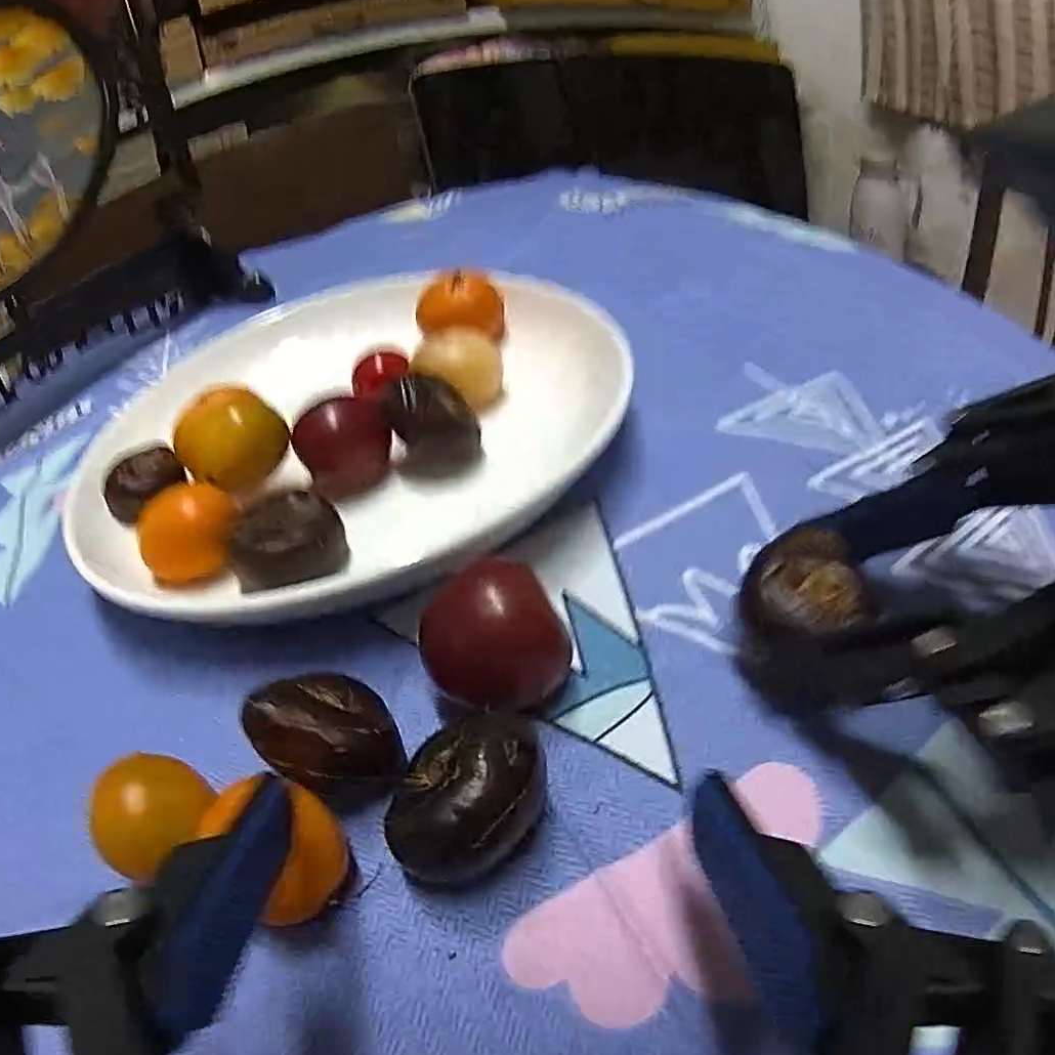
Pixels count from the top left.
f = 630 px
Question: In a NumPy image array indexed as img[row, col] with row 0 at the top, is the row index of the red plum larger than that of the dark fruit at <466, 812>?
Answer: no

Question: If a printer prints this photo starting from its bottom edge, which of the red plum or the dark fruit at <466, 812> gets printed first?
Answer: the dark fruit

